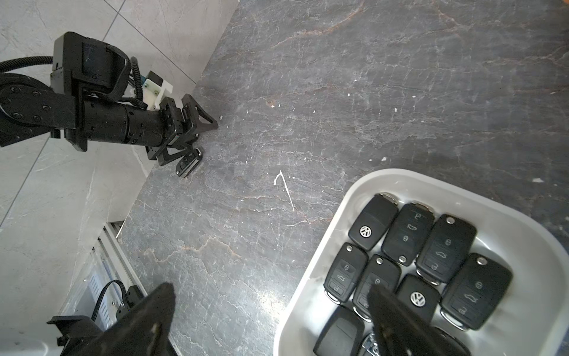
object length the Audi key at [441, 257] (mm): 68
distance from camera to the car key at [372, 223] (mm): 241
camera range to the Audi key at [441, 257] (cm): 20.4
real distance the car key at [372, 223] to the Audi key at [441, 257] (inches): 2.7
